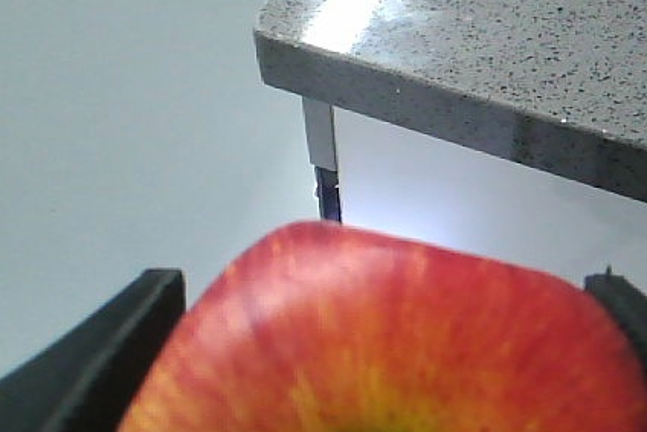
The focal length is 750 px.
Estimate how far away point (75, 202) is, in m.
1.326
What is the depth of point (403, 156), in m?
0.410
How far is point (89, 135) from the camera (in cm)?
142.2
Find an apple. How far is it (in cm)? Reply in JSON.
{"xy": [360, 379], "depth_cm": 8.3}
